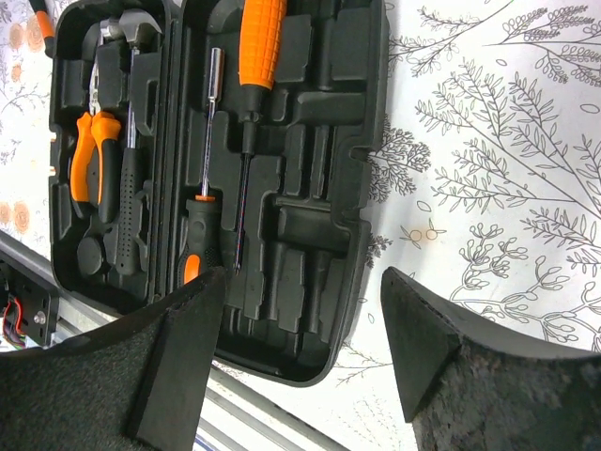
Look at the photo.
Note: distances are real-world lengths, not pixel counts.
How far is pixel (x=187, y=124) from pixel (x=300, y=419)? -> approximately 223 millimeters
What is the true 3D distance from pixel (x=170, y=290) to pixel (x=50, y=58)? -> approximately 296 millimeters
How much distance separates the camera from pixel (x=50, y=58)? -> approximately 377 millimeters
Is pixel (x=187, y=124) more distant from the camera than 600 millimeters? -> no
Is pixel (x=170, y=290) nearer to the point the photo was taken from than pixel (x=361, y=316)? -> no
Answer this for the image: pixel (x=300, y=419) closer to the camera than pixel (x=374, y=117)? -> no
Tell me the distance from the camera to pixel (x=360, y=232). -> approximately 195 millimeters
